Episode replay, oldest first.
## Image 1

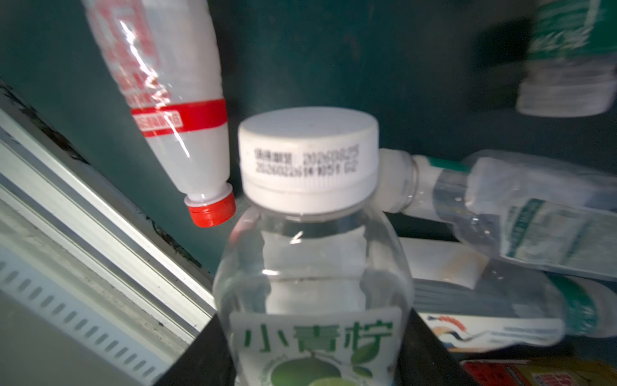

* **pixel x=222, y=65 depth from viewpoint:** 15cm
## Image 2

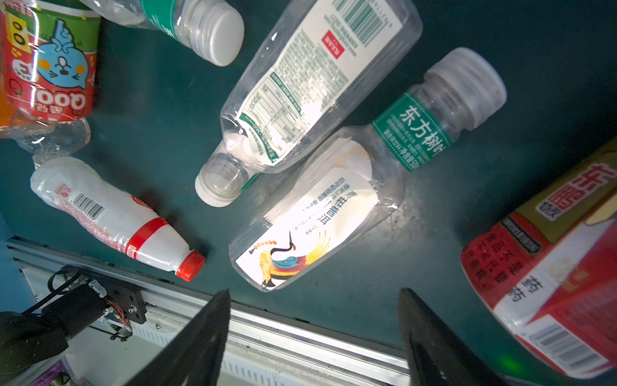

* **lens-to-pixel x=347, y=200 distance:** 13cm
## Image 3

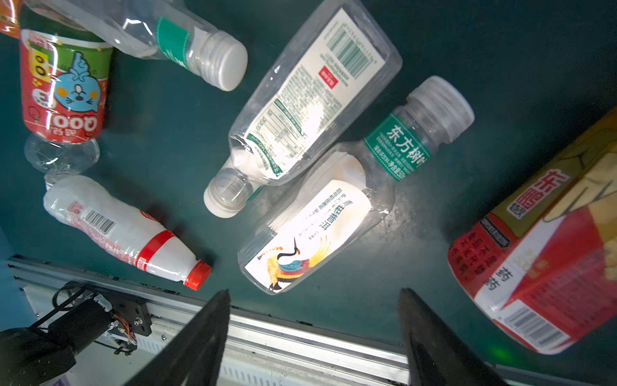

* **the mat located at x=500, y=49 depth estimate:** 15cm
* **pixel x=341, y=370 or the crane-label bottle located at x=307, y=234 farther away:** Pixel x=341, y=370
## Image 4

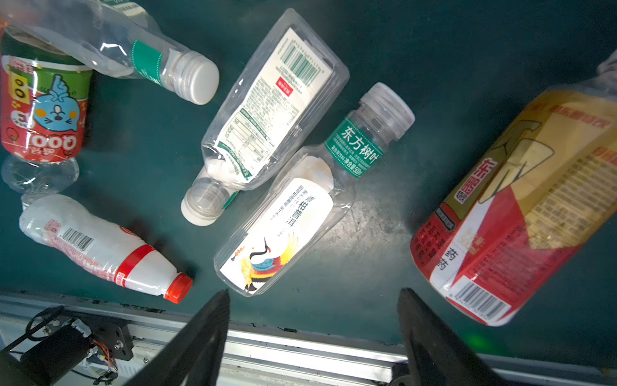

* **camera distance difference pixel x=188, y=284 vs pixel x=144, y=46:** 10cm
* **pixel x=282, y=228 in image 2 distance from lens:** 15cm
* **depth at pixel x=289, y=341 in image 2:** 28cm
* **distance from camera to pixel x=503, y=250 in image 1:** 14cm
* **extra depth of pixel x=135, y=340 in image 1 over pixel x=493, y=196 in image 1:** 7cm
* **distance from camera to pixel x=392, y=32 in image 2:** 10cm
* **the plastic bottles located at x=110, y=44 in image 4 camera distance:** 18cm
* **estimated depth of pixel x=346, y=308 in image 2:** 23cm
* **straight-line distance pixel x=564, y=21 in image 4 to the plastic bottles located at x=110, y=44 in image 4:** 35cm
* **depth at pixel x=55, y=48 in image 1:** 14cm
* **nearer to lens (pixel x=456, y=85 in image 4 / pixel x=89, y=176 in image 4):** Pixel x=456, y=85 in image 4
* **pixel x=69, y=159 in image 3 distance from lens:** 27cm
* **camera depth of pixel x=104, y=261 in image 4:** 25cm
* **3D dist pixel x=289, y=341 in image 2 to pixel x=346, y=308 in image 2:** 10cm
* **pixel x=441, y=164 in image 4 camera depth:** 19cm
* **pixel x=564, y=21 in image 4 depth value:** 15cm
